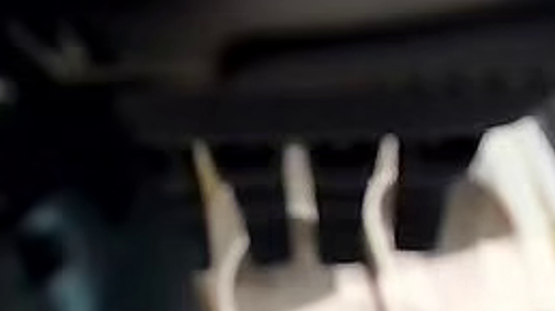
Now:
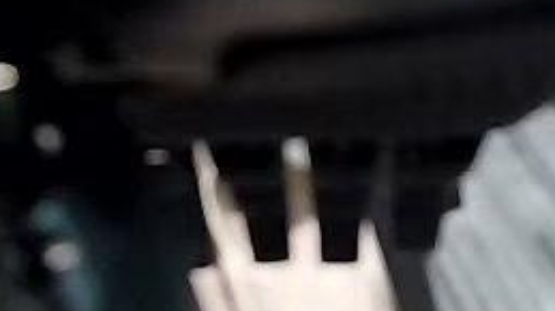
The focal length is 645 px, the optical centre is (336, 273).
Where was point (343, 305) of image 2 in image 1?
out of view
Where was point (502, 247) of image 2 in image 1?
out of view
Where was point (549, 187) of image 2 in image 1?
out of view
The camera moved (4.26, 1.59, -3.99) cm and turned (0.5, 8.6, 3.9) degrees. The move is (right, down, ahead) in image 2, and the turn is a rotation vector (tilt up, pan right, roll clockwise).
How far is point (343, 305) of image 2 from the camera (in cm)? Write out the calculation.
Same point in image 1: out of view, so can't triangulate
Estimated depth ≈ 39.9 cm
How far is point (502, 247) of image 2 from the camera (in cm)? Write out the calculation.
Same point in image 1: out of view, so can't triangulate
Estimated depth ≈ 71.5 cm
